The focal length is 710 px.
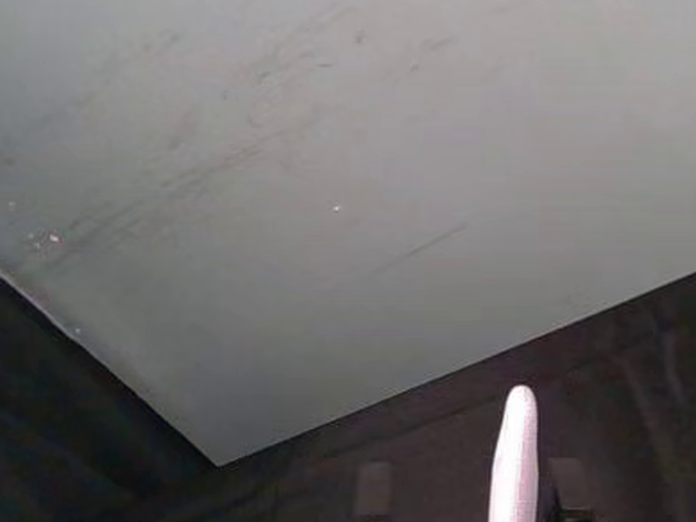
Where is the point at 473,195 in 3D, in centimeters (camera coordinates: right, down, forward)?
(13.3, -6.9, 73.7)

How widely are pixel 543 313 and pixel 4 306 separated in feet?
2.094

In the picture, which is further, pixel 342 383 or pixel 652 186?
pixel 342 383

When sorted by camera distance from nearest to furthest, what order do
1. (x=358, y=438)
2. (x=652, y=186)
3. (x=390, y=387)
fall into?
(x=358, y=438)
(x=652, y=186)
(x=390, y=387)

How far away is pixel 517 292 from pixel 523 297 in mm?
10

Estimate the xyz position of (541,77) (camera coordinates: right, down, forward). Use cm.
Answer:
(18.5, -17.6, 65.3)

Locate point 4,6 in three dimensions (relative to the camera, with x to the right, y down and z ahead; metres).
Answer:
(-0.336, -0.251, 0.715)

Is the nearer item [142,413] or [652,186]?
[652,186]

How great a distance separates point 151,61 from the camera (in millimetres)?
721

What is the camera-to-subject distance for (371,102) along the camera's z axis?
0.701 m

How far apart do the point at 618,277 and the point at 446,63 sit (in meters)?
0.312

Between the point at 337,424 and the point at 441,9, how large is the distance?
0.382 m

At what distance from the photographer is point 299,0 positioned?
0.658m

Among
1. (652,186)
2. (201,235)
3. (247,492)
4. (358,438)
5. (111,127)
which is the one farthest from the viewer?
(201,235)

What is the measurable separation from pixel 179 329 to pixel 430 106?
44.2 centimetres

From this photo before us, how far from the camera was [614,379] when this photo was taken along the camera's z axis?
0.381 meters

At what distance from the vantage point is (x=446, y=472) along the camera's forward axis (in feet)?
1.359

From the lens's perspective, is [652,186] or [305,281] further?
[305,281]

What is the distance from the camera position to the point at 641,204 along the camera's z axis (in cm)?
70.7

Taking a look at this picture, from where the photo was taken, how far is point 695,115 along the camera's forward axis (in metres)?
0.645

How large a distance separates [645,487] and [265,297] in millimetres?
593

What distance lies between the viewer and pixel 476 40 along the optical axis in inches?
25.42

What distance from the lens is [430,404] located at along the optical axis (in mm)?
466
